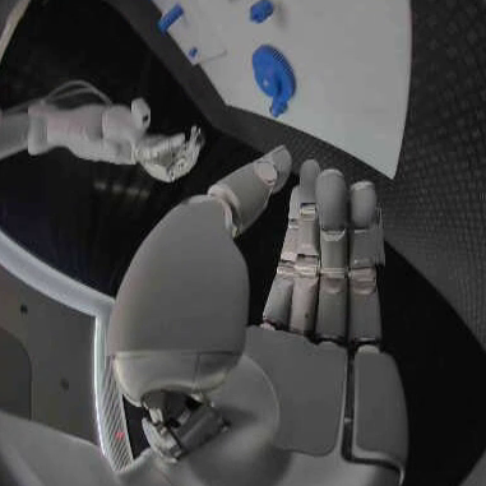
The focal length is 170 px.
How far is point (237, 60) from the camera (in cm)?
20.6
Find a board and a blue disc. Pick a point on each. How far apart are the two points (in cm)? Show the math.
Board: pixel (355, 64), depth ≈ 9.6 cm
Blue disc: pixel (273, 74), depth ≈ 15.8 cm
Difference in the image plane ≈ 6.6 cm
Depth difference = 15.8 − 9.6 = 6.2 cm
Distance = √(difference in the image plane² + depth difference²) = √(6.6² + 6.2²) = 9.1 cm
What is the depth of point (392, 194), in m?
0.163
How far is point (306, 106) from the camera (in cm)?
18.1
